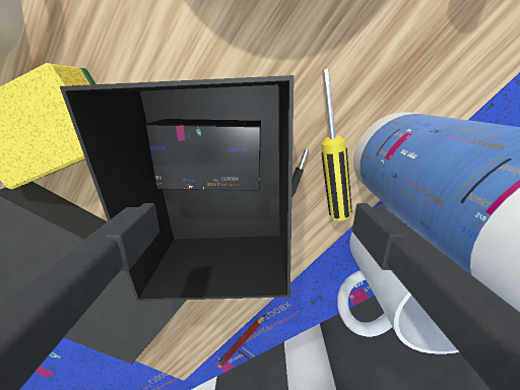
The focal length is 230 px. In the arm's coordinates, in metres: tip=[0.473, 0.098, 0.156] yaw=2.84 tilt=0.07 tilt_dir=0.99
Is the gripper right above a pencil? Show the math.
Pencil: at (241, 340)
Where the gripper would land: (258, 175)
Gap right in the image ~ -0.020 m
Gap up in the image ~ -0.232 m
Image right, in the arm's axes = (cos(yaw), sin(yaw)) = (cos(2.84), sin(2.84)) = (-0.955, 0.297)
Image up, in the arm's axes = (-sin(yaw), cos(yaw)) = (-0.297, -0.955)
Move = gap right * image right + gap up * image up = -0.020 * (-0.955, 0.297) + (-0.232) * (-0.297, -0.955) = (0.088, 0.216) m
Goal = tip + move = (0.473, 0.098) + (0.088, 0.216) = (0.561, 0.314) m
Distance to move = sqrt(0.088**2 + 0.216**2) = 0.233 m
Lined up (within 0.02 m)? 0.233 >= 0.02, so no
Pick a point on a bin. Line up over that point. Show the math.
Bin: at (194, 222)
Where the gripper would land: (258, 175)
Gap right in the image ~ -0.061 m
Gap up in the image ~ -0.062 m
Image right, in the arm's axes = (cos(yaw), sin(yaw)) = (cos(2.84), sin(2.84)) = (-0.955, 0.297)
Image up, in the arm's axes = (-sin(yaw), cos(yaw)) = (-0.297, -0.955)
Move = gap right * image right + gap up * image up = -0.061 * (-0.955, 0.297) + (-0.062) * (-0.297, -0.955) = (0.077, 0.041) m
Goal = tip + move = (0.473, 0.098) + (0.077, 0.041) = (0.550, 0.139) m
Distance to move = sqrt(0.077**2 + 0.041**2) = 0.087 m
Lined up before moving (within 0.02 m)? 0.087 >= 0.02, so no
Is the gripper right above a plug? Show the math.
Plug: at (299, 172)
Where the gripper would land: (258, 175)
Gap right in the image ~ 0.035 m
Gap up in the image ~ -0.007 m
Image right, in the arm's axes = (cos(yaw), sin(yaw)) = (cos(2.84), sin(2.84)) = (-0.955, 0.297)
Image up, in the arm's axes = (-sin(yaw), cos(yaw)) = (-0.297, -0.955)
Move = gap right * image right + gap up * image up = 0.035 * (-0.955, 0.297) + (-0.007) * (-0.297, -0.955) = (-0.031, 0.017) m
Goal = tip + move = (0.473, 0.098) + (-0.031, 0.017) = (0.442, 0.115) m
Distance to move = sqrt((-0.031)**2 + 0.017**2) = 0.035 m
Lined up (within 0.02 m)? 0.035 >= 0.02, so no
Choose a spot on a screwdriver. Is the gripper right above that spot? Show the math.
Screwdriver: at (335, 164)
Where the gripper would land: (258, 175)
Gap right in the image ~ 0.062 m
Gap up in the image ~ 0.003 m
Image right, in the arm's axes = (cos(yaw), sin(yaw)) = (cos(2.84), sin(2.84)) = (-0.955, 0.297)
Image up, in the arm's axes = (-sin(yaw), cos(yaw)) = (-0.297, -0.955)
Move = gap right * image right + gap up * image up = 0.062 * (-0.955, 0.297) + 0.003 * (-0.297, -0.955) = (-0.060, 0.016) m
Goal = tip + move = (0.473, 0.098) + (-0.060, 0.016) = (0.413, 0.114) m
Distance to move = sqrt((-0.060)**2 + 0.016**2) = 0.062 m
Lined up (within 0.02 m)? 0.062 >= 0.02, so no
